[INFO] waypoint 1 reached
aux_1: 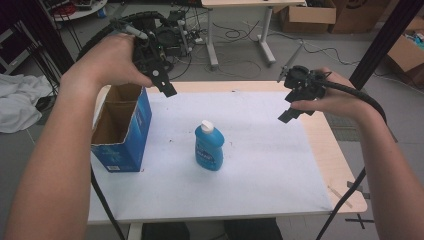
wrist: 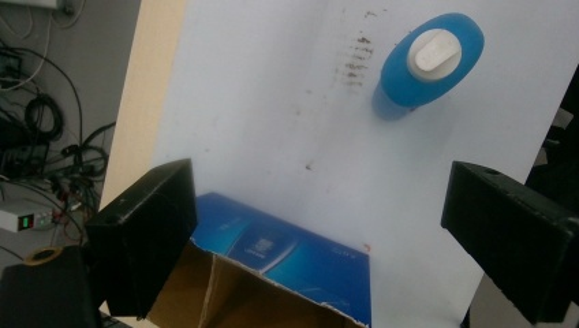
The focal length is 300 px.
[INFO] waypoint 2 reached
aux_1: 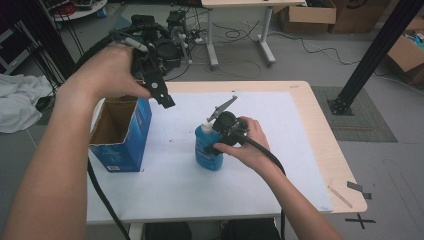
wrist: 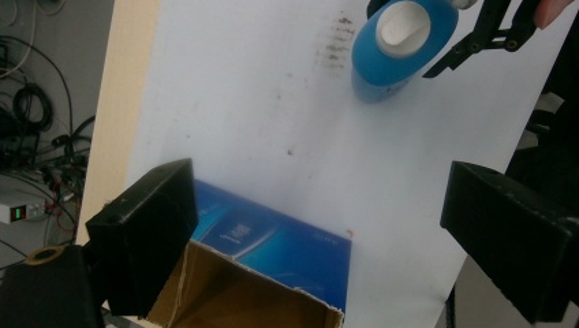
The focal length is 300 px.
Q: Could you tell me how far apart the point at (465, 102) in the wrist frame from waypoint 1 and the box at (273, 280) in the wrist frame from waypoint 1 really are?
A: 307 mm
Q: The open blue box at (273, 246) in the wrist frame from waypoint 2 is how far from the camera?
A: 317 mm
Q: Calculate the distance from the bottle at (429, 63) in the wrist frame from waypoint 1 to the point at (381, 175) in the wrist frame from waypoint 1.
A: 218 mm
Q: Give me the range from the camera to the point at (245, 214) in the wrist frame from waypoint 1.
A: 404 mm
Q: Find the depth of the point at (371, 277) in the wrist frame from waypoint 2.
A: 401 mm
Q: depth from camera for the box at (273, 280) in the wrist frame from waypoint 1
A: 270 mm
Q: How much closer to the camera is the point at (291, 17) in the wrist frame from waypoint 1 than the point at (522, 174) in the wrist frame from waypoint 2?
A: 72 mm
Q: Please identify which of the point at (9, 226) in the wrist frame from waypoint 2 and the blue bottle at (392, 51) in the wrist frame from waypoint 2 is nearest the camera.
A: the blue bottle at (392, 51) in the wrist frame from waypoint 2
